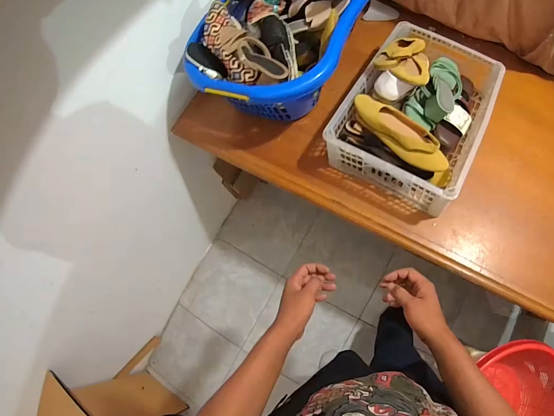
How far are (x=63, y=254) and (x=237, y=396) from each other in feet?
2.483

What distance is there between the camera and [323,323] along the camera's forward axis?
140.6cm

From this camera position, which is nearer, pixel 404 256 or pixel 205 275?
pixel 404 256

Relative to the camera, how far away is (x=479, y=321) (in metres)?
1.213

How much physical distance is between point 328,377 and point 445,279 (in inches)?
39.81

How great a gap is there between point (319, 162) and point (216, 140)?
12.68 inches

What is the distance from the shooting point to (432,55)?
2.596 ft

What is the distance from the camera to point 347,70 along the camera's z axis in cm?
93.6

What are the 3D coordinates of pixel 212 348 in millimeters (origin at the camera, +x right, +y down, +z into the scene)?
(-336, 670, 1500)

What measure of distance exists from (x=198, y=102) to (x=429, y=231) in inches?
30.55

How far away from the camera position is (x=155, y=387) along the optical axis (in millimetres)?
1416

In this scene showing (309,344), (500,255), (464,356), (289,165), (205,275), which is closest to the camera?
(464,356)

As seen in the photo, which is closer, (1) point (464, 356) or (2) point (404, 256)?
(1) point (464, 356)

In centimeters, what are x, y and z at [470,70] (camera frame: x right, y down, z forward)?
(58.7, -44.4, 85.0)

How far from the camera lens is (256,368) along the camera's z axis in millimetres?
470

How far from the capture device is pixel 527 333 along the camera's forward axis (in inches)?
46.19

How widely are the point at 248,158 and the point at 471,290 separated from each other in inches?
42.85

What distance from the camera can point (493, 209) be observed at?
692 mm

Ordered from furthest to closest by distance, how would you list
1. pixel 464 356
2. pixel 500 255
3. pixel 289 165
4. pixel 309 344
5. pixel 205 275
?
pixel 205 275
pixel 309 344
pixel 289 165
pixel 500 255
pixel 464 356

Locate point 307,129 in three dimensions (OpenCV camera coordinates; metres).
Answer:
(0.079, -0.210, 0.877)

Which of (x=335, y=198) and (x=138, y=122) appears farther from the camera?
(x=138, y=122)

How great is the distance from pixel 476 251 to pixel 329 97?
1.878ft

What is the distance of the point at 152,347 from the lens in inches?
60.30
